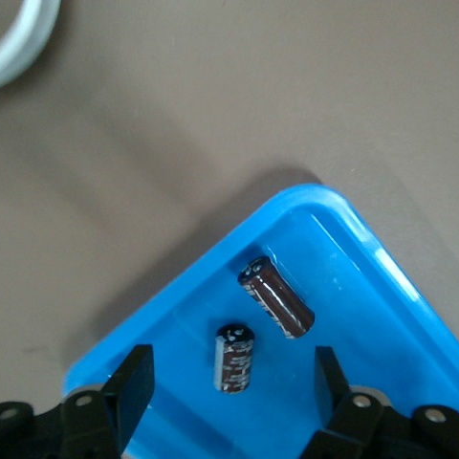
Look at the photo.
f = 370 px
Operator: What is the real-world size of the small dark capacitor at column 235, row 338 at its longest (inches)? Reply in plain English.
Robot: It's about 2.1 inches long.
Operator: How long is the dark brown capacitor at column 260, row 277, measured along its longest visible side (inches)? Reply in plain English.
Robot: 2.6 inches, roughly.
Operator: I'm wondering how far the small dark capacitor at column 235, row 338 is from the dark brown capacitor at column 260, row 277. In inches, please. Reply in plain English.
Robot: Roughly 2.3 inches.
